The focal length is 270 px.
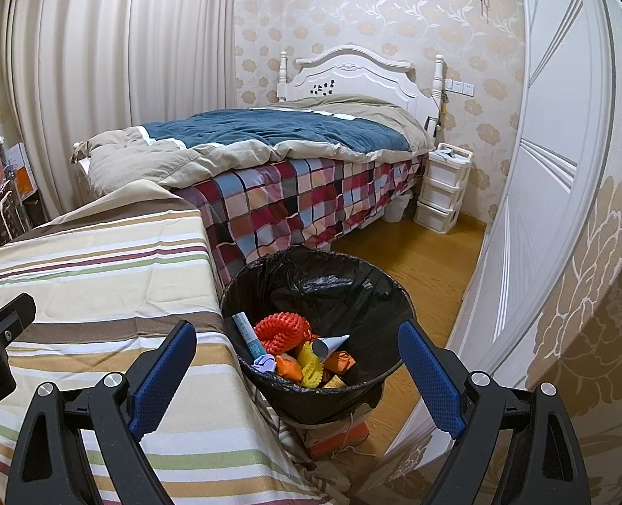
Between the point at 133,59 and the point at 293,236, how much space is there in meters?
1.893

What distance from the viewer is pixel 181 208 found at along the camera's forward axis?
429 millimetres

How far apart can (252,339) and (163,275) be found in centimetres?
15.3

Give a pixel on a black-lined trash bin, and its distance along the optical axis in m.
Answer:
[319,274], 0.476 m

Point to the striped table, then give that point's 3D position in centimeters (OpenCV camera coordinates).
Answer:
[99,283], at (-25.9, 3.9, 25.8)

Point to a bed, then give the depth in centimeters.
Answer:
[288,151], 75.0 centimeters

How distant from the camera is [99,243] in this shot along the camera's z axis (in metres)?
0.330

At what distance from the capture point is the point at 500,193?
1.647 metres

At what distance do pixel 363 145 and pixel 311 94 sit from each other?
156.3cm

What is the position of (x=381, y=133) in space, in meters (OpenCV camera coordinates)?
(0.354, -0.586, 1.225)

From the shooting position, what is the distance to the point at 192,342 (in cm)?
10.5

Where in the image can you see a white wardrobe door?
[536,230]

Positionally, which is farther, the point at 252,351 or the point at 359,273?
the point at 359,273

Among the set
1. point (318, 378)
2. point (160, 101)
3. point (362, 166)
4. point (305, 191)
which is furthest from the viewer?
point (160, 101)

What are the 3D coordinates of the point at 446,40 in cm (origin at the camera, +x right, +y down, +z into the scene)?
(102.2, -155.2, 135.8)

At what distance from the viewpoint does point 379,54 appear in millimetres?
1730

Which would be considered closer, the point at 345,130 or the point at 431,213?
the point at 345,130

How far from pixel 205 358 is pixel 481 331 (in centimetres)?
50.8

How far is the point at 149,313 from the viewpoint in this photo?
0.233 metres

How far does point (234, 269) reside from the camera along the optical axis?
0.721m

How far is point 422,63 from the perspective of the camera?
1.572 m
